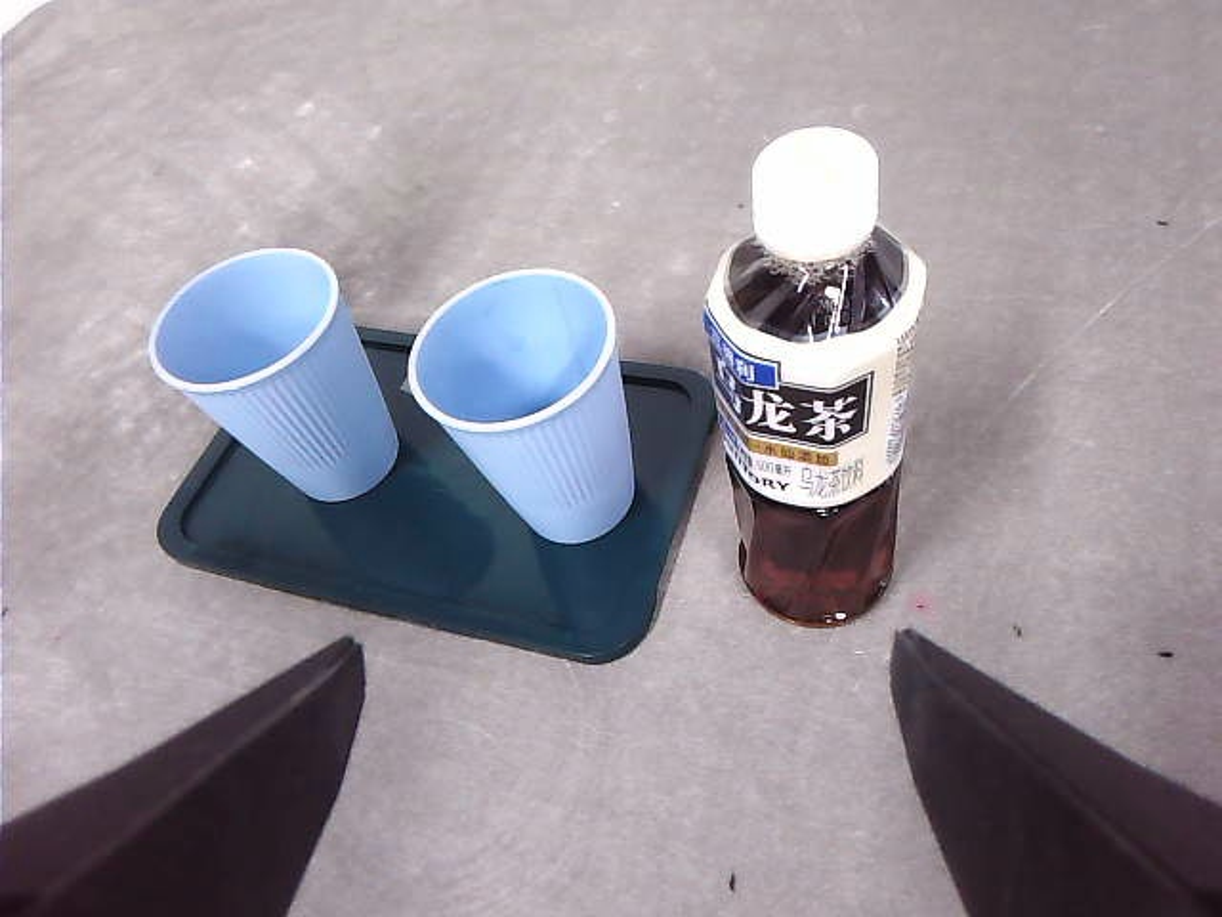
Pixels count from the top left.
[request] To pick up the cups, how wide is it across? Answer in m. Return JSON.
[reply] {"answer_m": 0.079}
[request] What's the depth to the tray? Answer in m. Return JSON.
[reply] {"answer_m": 0.410}
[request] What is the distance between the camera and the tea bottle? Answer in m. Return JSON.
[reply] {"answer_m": 0.238}
